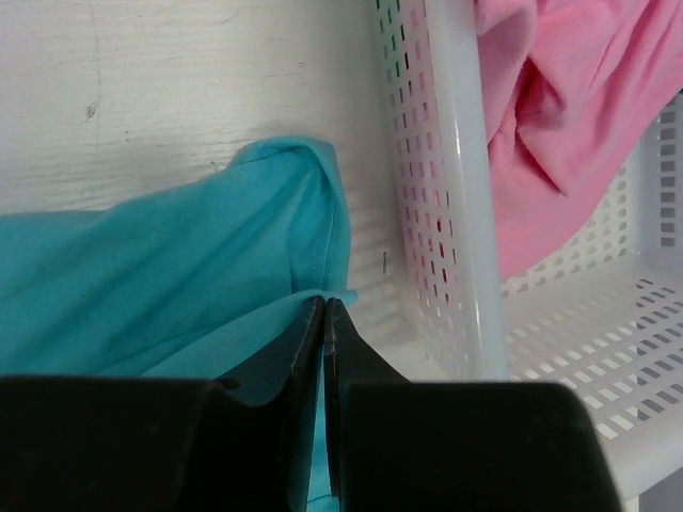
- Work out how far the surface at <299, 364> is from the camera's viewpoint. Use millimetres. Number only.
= 89
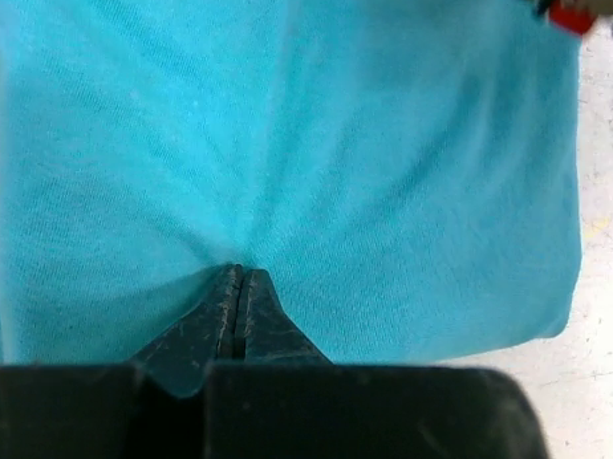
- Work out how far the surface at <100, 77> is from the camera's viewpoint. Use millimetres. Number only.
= 123
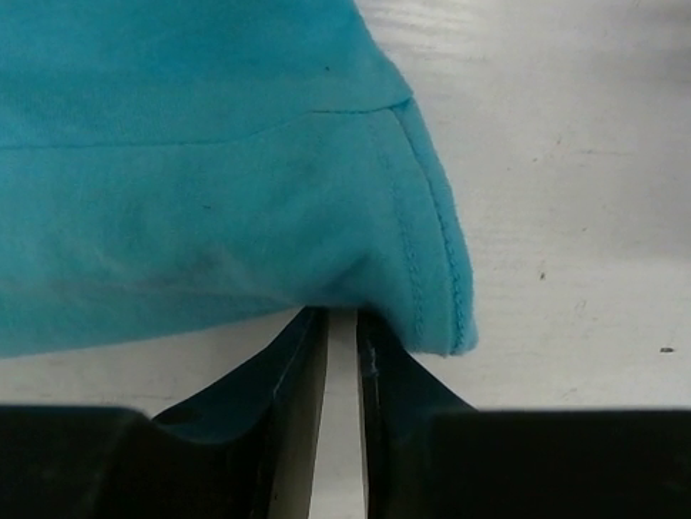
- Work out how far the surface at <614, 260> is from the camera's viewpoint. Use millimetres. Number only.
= 155
